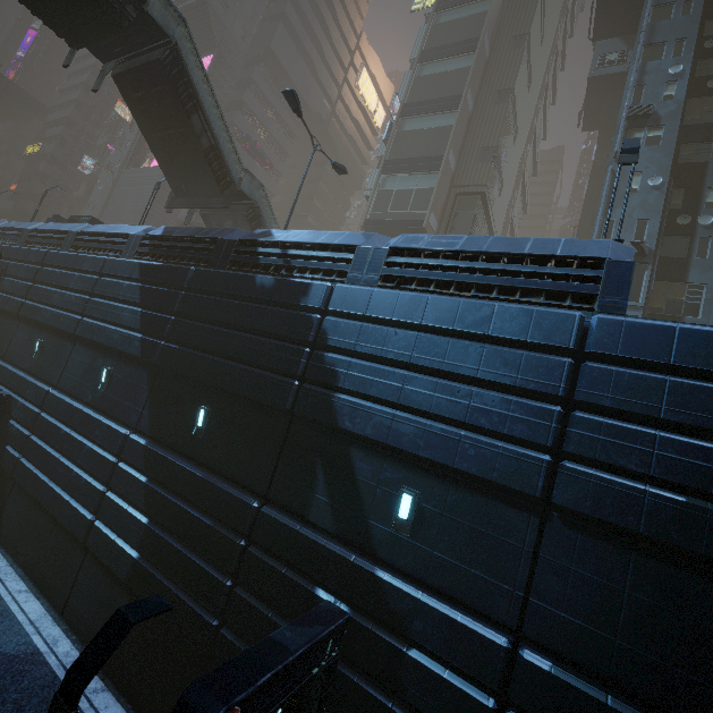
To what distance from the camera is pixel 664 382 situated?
6.08m

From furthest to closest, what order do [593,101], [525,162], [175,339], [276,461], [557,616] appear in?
[525,162] > [593,101] > [175,339] > [276,461] > [557,616]

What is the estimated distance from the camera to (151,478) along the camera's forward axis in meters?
11.2

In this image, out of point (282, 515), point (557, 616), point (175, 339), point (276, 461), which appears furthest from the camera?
point (175, 339)

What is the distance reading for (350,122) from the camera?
187ft

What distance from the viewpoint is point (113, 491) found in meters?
11.8

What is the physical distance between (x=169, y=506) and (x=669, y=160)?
28.7 m

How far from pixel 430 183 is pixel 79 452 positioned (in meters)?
29.4

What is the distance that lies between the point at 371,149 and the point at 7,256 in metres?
57.7

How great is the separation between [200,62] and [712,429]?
21.8 meters

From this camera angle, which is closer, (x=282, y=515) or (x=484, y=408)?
(x=484, y=408)

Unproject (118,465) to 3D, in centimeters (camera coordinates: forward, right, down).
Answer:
(1172, -766, 350)

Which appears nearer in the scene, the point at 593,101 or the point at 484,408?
the point at 484,408

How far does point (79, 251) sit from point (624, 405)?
893 inches

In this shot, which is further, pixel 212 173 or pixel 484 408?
pixel 212 173

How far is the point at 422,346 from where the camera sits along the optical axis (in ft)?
26.9

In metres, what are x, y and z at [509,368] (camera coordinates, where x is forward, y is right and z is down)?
(7.23, 3.06, 0.25)

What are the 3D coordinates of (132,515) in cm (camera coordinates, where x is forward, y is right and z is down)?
(1085, -668, 472)

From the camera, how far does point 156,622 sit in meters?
9.66

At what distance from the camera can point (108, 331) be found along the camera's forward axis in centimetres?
1412

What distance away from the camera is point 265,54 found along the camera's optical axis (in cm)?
4226

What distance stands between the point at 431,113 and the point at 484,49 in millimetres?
7746

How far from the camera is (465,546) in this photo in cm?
694
